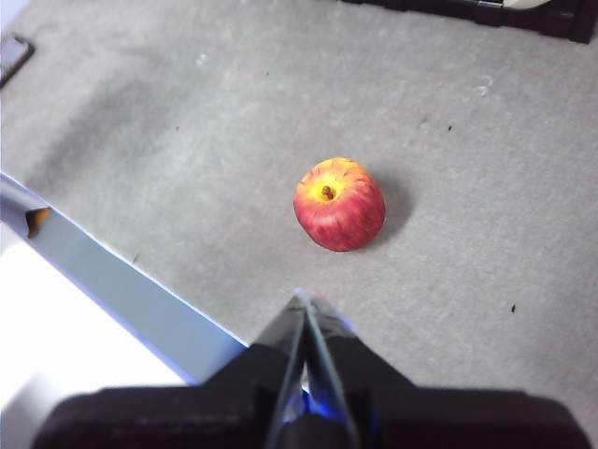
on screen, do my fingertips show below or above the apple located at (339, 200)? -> The fingertips appear below the apple located at (339, 200) in the photo.
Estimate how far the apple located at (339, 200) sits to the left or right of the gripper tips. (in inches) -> 1.0 inches right, approximately.
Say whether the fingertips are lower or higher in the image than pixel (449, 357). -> In the image, the fingertips appear higher than pixel (449, 357).
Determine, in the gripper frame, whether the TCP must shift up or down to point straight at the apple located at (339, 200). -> Move down.
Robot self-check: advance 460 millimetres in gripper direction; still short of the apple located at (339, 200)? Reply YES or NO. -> NO
